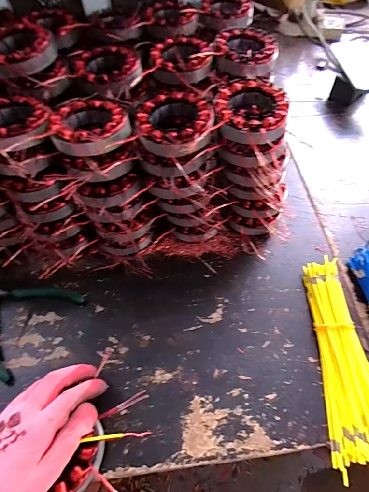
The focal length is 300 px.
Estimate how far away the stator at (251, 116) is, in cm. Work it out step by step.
Endpoints: (214, 109), (289, 109)
Physical size ≈ 8.7 cm
Apparent size = 289 - 214 = 75 px
Depth = focal length × physical size / apparent size = 300 × 8.7 / 75 = 34.8 cm
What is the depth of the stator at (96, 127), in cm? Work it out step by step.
Endpoints: (51, 127), (131, 127)
Physical size ≈ 9.2 cm
Apparent size = 131 - 51 = 80 px
Depth = focal length × physical size / apparent size = 300 × 9.2 / 80 = 34.5 cm
